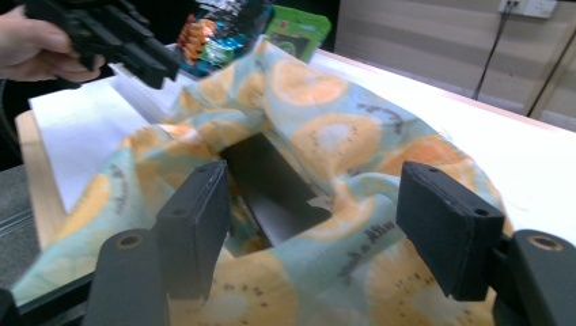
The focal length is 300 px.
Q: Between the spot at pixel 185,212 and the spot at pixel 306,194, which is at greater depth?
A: The spot at pixel 306,194.
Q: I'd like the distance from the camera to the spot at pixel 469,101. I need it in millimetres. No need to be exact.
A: About 497 millimetres.
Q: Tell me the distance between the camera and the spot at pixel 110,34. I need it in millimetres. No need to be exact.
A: About 258 millimetres.
